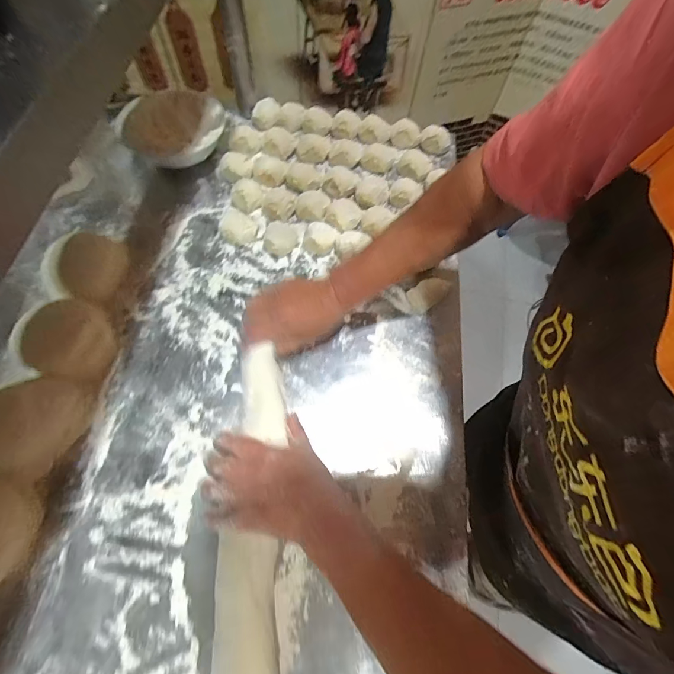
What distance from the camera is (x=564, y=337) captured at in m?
0.251

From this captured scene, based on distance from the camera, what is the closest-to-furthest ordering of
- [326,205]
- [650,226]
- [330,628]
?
[650,226]
[330,628]
[326,205]

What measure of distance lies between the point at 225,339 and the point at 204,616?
0.299m

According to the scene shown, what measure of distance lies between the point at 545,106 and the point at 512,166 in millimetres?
43

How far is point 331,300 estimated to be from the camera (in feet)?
1.399

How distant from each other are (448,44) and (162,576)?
1.329 meters

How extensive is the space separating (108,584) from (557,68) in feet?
5.146

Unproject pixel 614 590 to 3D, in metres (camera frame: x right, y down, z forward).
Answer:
(0.153, 0.139, 0.201)

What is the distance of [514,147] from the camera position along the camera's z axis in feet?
0.954

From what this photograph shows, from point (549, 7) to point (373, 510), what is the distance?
1.308 meters

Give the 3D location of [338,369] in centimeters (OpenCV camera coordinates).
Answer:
(0.2, 4.3, 48.0)

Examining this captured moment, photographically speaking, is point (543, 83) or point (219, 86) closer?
point (219, 86)

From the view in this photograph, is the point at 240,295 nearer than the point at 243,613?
No

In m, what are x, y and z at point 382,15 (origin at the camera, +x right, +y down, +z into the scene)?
(0.117, -0.822, 0.934)

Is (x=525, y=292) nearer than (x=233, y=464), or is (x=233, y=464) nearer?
(x=233, y=464)

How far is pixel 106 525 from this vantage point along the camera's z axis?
38.1 cm

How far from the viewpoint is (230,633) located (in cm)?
31.8

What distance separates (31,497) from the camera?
383 mm

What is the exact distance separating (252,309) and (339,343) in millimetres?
123

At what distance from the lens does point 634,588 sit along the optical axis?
0.184 metres

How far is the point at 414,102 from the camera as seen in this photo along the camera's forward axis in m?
1.200

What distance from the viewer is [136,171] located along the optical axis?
545mm

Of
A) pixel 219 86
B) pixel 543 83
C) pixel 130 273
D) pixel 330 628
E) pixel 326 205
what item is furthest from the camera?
pixel 543 83
